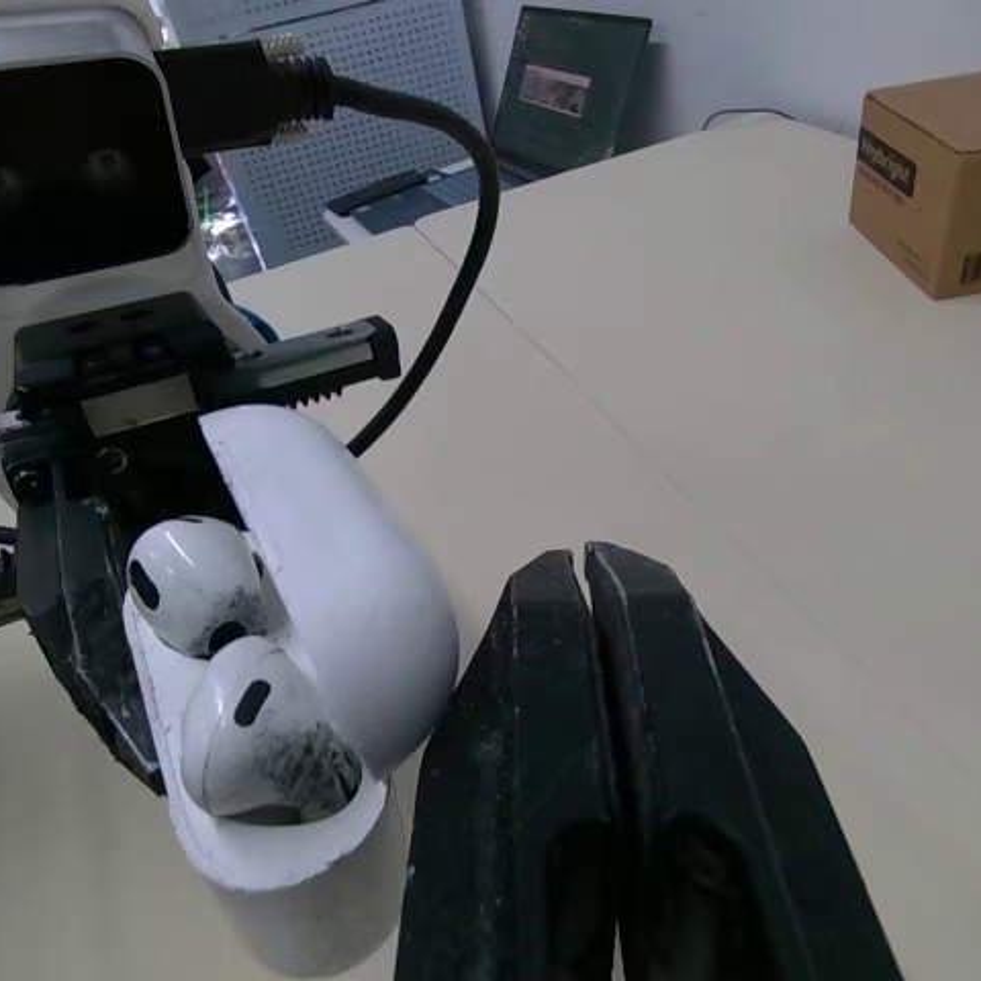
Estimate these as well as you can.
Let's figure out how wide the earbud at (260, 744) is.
0.5 inches
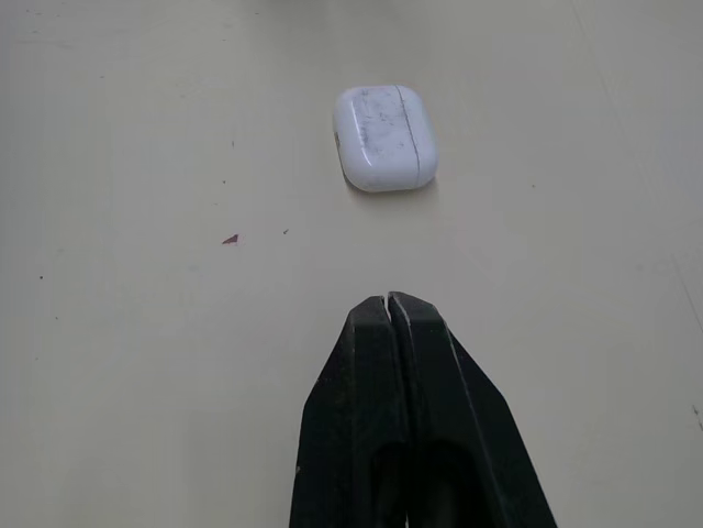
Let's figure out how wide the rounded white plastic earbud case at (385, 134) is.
1.7 inches
